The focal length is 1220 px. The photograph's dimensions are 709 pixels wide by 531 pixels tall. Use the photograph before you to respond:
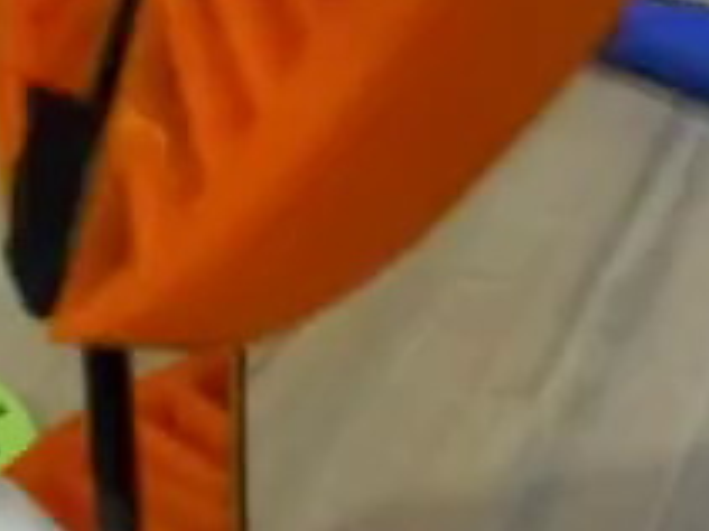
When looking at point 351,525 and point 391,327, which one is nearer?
point 351,525

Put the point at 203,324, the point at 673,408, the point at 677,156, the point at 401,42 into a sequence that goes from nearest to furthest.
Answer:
the point at 401,42 → the point at 203,324 → the point at 673,408 → the point at 677,156

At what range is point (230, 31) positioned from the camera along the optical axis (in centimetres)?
11.7

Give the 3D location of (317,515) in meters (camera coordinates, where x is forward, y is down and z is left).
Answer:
(0.389, 0.080, 0.012)

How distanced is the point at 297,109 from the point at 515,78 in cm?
1.9

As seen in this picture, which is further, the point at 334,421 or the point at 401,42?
the point at 334,421

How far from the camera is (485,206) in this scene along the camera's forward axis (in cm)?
56.2

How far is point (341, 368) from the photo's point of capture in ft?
1.485

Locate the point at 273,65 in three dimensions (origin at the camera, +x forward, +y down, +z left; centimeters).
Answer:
(11.3, -1.8, 0.8)

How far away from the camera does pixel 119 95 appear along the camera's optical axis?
5.08 inches

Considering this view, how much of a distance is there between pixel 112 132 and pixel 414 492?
0.295 meters

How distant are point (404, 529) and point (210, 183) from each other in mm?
291

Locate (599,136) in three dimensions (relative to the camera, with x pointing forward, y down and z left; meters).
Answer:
(0.633, -0.064, -0.121)

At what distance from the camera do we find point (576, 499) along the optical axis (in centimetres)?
41.3

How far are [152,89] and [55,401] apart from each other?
0.309 meters

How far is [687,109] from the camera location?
67.1cm

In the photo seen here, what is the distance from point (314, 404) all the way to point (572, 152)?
0.241 m

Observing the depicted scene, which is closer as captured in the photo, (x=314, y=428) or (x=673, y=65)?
(x=314, y=428)

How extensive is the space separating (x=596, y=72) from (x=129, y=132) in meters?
0.599

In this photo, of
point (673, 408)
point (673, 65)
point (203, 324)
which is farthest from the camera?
point (673, 65)

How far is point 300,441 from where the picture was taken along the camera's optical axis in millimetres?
416

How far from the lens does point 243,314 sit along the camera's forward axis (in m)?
0.124

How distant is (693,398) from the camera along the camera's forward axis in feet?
1.532
